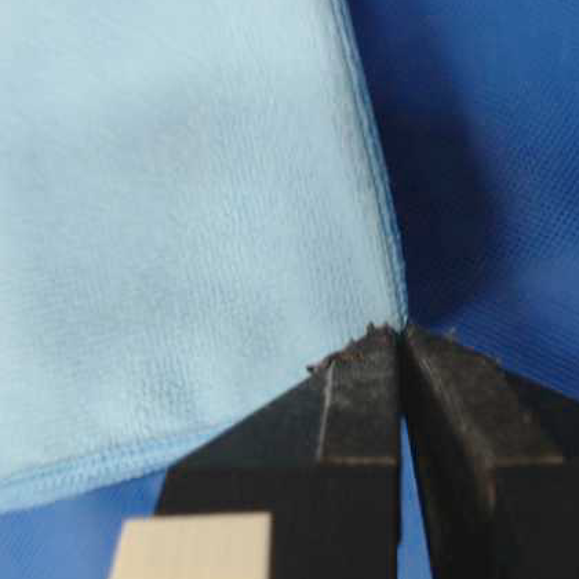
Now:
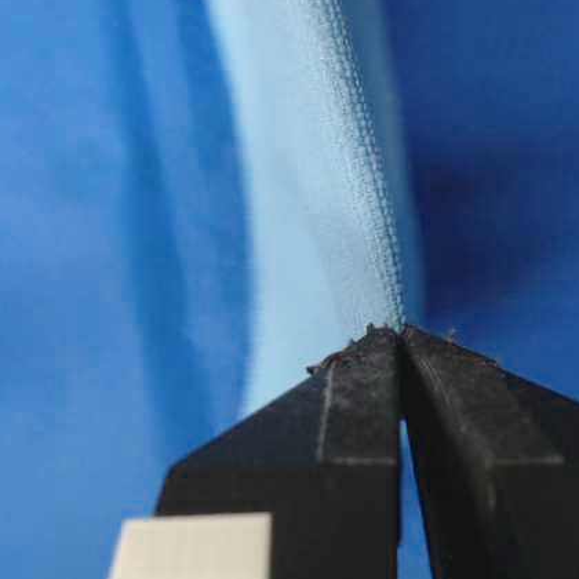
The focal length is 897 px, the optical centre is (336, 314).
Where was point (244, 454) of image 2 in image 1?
on the gripper
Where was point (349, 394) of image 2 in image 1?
on the gripper
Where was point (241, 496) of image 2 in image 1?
on the gripper
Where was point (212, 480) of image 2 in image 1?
on the gripper
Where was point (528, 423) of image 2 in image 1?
on the gripper
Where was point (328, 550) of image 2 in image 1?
on the gripper
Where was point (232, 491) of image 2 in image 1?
on the gripper
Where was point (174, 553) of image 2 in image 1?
on the gripper
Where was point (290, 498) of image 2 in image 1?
on the gripper
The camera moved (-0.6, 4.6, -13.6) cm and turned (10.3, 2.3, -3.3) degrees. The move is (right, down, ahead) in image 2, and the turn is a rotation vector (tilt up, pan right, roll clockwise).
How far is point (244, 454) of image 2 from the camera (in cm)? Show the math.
Same point in image 1: it moves with the camera, so can't triangulate
Depth ≈ 8.9 cm
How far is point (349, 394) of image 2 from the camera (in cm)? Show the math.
Same point in image 1: it moves with the camera, so can't triangulate
Depth ≈ 10.8 cm
